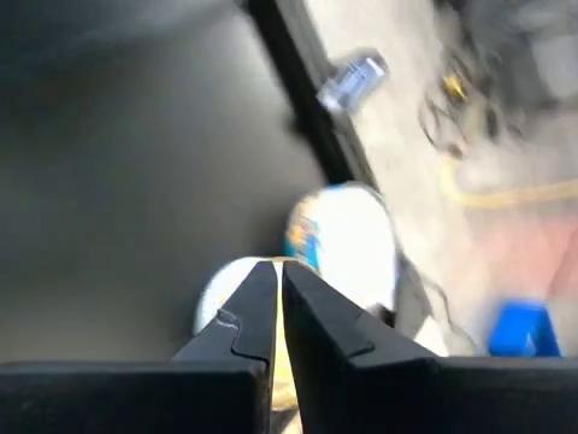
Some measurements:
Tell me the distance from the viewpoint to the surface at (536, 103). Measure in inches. 114.7
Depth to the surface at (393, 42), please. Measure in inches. 76.3
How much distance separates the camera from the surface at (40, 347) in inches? 6.8
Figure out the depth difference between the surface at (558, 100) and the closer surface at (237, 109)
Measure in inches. 114.1
